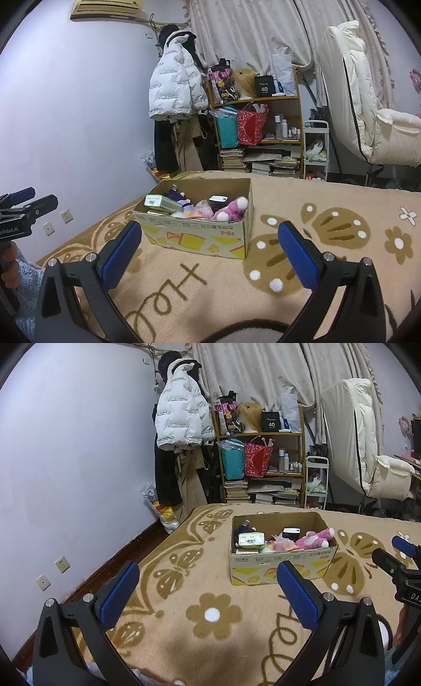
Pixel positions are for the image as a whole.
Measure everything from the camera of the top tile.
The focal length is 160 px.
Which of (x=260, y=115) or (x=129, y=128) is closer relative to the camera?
(x=260, y=115)

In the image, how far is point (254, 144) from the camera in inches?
44.61

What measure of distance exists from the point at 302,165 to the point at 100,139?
5.113 feet

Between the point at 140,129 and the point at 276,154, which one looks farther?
the point at 140,129

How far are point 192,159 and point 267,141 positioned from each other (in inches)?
25.07

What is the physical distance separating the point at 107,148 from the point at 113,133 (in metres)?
0.136

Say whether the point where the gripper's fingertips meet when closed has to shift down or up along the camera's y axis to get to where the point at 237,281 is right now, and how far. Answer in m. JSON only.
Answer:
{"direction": "down", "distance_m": 0.155}

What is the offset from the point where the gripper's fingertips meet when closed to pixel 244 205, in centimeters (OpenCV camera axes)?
(5.7, 1.4, 13.6)

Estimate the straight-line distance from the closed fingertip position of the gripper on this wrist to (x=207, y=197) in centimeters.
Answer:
29.0

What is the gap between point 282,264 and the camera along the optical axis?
25.4 centimetres

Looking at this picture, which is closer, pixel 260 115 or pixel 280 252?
pixel 280 252

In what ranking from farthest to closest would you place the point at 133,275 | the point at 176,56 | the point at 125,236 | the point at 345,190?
the point at 176,56, the point at 345,190, the point at 133,275, the point at 125,236

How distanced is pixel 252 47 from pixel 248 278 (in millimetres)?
1496

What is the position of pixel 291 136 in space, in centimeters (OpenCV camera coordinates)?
(62.4, -28.8, 110.9)

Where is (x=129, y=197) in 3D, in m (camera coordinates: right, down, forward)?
(-0.715, 0.204, 1.319)

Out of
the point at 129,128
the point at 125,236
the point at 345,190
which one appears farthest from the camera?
the point at 129,128

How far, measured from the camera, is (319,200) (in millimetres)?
401

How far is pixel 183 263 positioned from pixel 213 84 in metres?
1.198

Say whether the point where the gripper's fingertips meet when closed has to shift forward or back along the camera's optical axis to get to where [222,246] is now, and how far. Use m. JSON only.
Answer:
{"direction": "forward", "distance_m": 0.156}

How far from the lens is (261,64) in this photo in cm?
102.4

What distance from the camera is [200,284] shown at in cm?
25.2

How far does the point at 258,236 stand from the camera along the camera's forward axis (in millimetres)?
339

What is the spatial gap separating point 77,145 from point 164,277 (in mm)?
1169

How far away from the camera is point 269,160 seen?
3.979ft

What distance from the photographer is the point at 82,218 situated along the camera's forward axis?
3.137 ft

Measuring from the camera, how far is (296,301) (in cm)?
17.4

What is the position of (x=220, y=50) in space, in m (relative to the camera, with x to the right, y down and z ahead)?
(0.092, -1.113, 1.141)
